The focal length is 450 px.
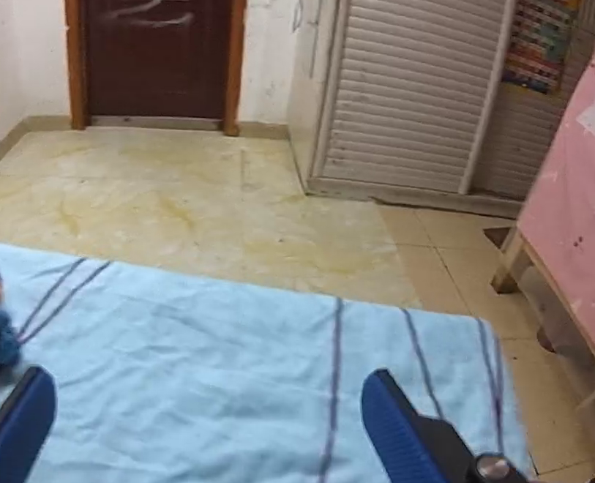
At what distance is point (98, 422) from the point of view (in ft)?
0.572

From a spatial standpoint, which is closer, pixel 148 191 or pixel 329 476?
pixel 329 476

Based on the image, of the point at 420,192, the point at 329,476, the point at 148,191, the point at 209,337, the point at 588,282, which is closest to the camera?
the point at 329,476

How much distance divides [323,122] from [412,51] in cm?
46.7

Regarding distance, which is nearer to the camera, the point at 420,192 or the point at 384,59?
the point at 384,59

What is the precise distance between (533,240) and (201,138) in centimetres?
163.7

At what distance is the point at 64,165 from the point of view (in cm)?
184.1

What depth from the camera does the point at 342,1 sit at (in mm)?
1478

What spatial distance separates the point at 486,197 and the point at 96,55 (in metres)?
2.069

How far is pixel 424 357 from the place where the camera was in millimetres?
242

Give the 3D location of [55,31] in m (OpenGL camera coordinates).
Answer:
(-1.163, 1.093, -1.867)

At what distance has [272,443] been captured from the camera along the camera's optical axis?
18.5 centimetres

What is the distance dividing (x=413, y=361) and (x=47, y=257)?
0.754 feet

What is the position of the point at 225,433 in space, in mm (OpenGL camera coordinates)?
(-29, -84, -184)

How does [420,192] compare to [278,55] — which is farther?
[278,55]

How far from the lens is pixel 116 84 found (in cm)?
214.1

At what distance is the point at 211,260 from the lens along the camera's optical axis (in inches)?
57.98

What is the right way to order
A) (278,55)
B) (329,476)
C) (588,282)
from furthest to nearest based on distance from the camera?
(278,55) > (588,282) > (329,476)

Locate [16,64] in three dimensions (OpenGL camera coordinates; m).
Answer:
(-1.410, 0.962, -1.886)

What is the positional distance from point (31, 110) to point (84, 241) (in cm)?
118.9

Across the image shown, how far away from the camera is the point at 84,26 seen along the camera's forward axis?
1919 millimetres

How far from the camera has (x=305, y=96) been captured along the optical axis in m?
1.931

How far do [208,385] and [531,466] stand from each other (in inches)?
6.91
